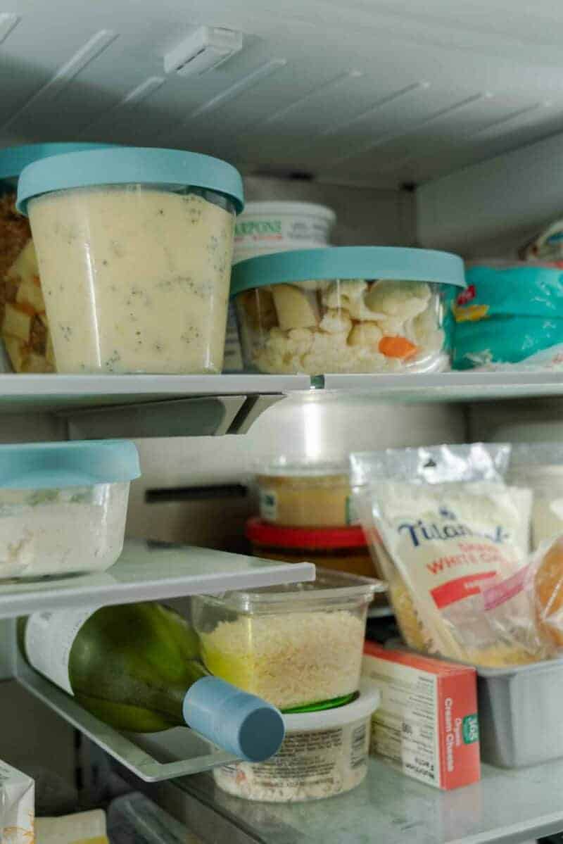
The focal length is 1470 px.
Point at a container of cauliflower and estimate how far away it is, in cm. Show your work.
Location: (347, 309)
Endpoints: (237, 314), (450, 305)
Size in the image = √((450 - 237)² + (314 - 305)²) = 213 px
Physical size ≈ 13.7 cm
Distance = focal length × physical size / size in the image = 1470 × 13.7 / 213 = 94.5 cm
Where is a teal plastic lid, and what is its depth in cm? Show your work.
Location: (348, 267)
Endpoints: (232, 272), (462, 263)
Size in the image = √((462 - 232)² + (272 - 263)²) = 230 px
Physical size ≈ 14.7 cm
Distance = focal length × physical size / size in the image = 1470 × 14.7 / 230 = 94.0 cm
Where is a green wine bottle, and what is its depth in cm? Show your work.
Location: (145, 676)
Endpoints: (21, 620), (282, 737)
Size in the image = √((282 - 21)² + (737 - 620)²) = 286 px
Physical size ≈ 18.8 cm
Distance = focal length × physical size / size in the image = 1470 × 18.8 / 286 = 96.6 cm
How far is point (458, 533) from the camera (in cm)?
105.8
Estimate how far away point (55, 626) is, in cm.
97.4
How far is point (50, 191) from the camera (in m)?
0.857
